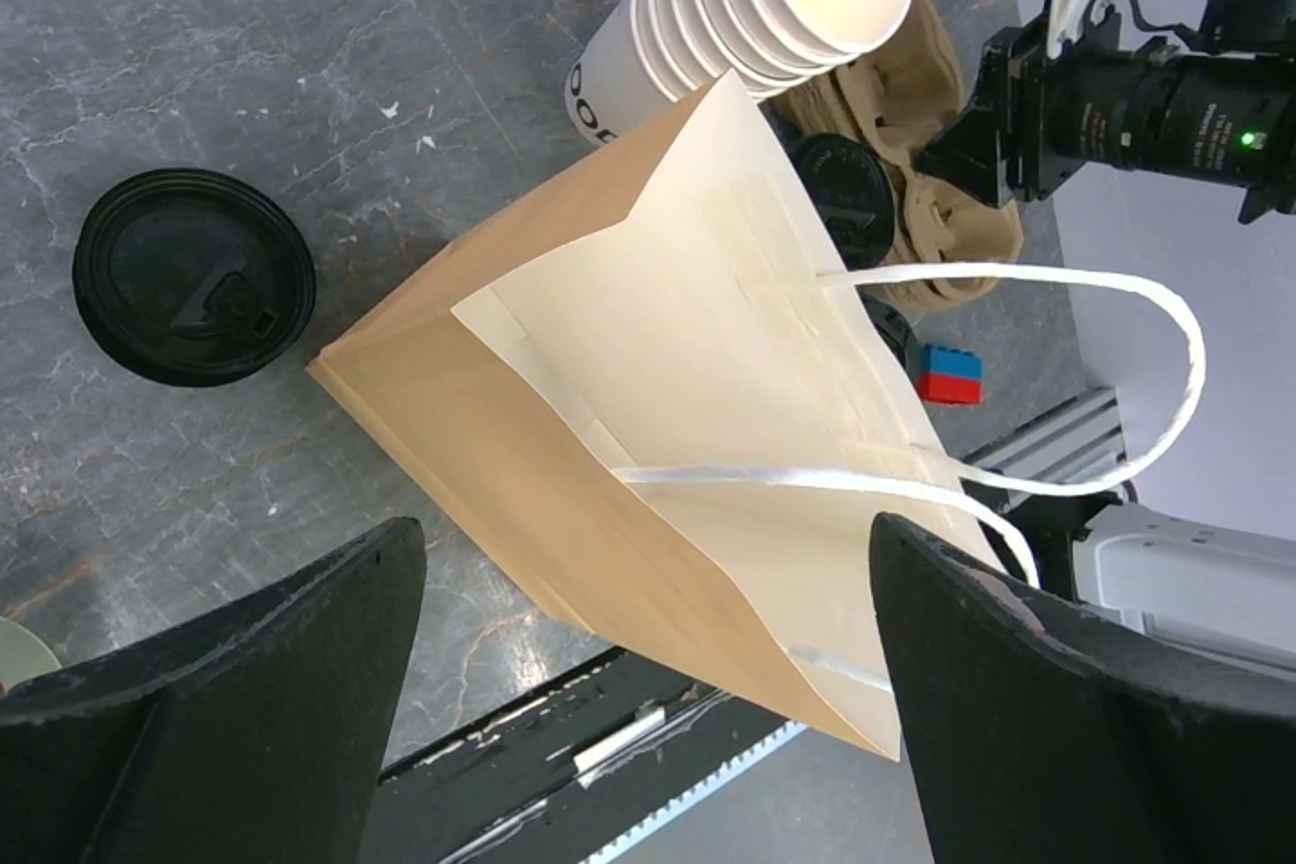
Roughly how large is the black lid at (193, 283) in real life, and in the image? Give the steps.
Actual size ~ 9.6 cm
Edge pixels: (193, 170), (193, 386)
Size in the image = 386 - 170 = 216 px
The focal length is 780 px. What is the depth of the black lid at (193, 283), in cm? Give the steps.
Distance = focal length * actual size / size in the image = 780 * 9.6 / 216 = 34.7 cm
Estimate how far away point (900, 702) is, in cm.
12.8
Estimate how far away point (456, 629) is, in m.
0.460
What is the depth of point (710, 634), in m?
0.276
